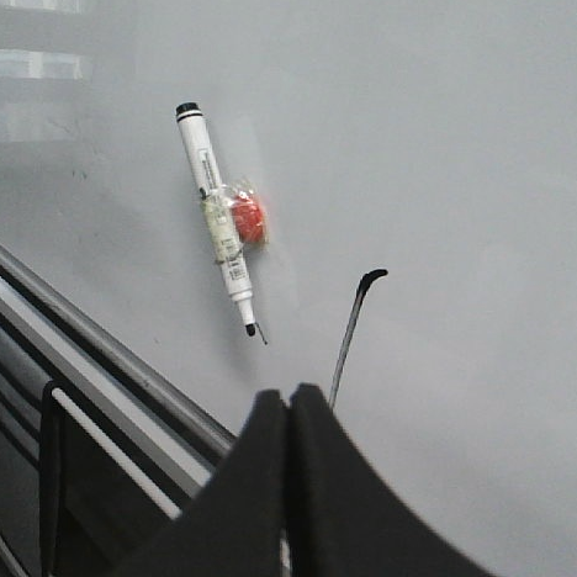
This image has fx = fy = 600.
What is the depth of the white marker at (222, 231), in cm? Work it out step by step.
True span ≈ 13.5 cm
Edges: (187, 104), (252, 334)
Apparent span = sqrt((252 - 187)^2 + (334 - 104)^2) = 239 px
Distance from the camera = focal length * true span / apparent span = 600 * 13.5 / 239 = 33.9 cm
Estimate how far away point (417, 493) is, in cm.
30.3
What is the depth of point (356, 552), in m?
0.064
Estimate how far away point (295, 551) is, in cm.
9.4
